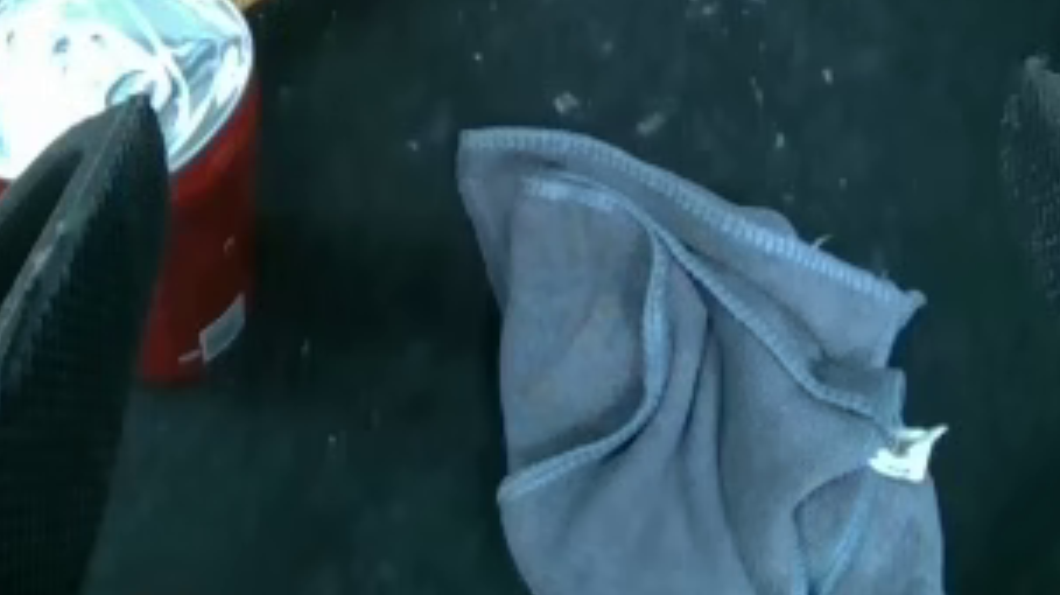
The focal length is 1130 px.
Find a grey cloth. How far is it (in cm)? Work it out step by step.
Location: (718, 533)
Opposite edges: (507, 460), (904, 427)
Size in pixels = √((904 - 507)² + (460 - 427)²) = 398 px
Physical size ≈ 11.1 cm
Distance = focal length × physical size / size in pixels = 1130 × 11.1 / 398 = 31.5 cm
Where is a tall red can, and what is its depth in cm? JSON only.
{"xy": [89, 26], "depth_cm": 20.9}
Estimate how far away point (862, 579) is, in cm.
31.0
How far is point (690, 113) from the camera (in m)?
0.393
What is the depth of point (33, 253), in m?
0.091
